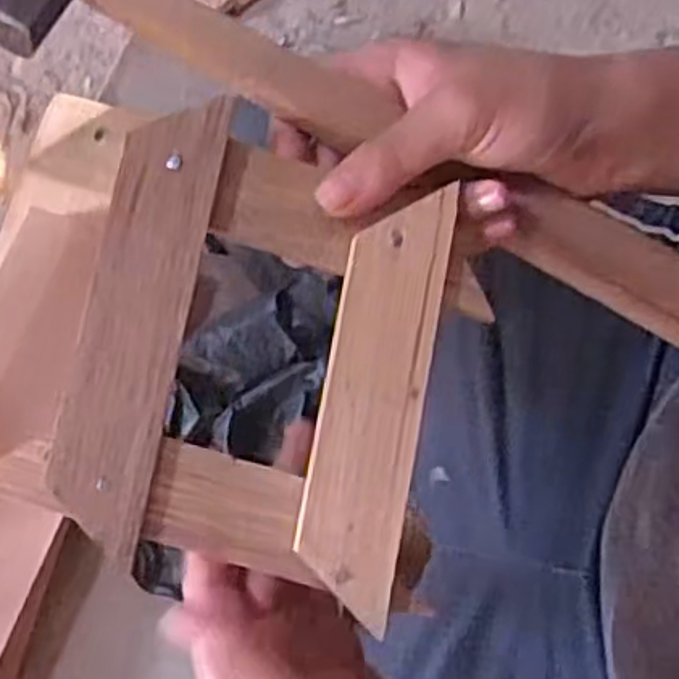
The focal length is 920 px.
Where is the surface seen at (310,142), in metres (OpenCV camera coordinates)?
(-0.012, -0.078, 0.366)

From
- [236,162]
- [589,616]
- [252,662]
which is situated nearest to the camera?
[252,662]

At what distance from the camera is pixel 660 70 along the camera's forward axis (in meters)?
0.354

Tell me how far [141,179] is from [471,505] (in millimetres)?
279

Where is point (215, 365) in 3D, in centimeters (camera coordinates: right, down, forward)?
(-7.8, 1.6, 57.1)

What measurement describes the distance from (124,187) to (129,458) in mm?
95

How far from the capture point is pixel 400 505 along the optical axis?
0.324 metres

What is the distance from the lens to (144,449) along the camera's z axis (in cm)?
31.4

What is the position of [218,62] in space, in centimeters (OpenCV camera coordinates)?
(-4.6, -10.5, 35.1)

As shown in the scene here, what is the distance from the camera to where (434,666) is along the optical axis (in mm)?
485

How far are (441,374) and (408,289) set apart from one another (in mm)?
212

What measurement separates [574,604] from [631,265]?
19.9 centimetres

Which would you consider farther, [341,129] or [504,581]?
[504,581]

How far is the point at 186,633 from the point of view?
11.68 inches

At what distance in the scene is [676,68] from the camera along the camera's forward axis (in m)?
0.355

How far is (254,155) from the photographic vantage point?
34.2cm

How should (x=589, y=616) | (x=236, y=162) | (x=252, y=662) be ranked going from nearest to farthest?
(x=252, y=662), (x=236, y=162), (x=589, y=616)

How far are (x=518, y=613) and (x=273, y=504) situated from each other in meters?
0.219

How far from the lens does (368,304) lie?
330 millimetres

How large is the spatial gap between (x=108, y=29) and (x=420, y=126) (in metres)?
0.998

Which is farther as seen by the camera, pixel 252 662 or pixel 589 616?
pixel 589 616

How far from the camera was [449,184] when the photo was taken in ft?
1.139

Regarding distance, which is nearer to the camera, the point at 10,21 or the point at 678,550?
the point at 10,21
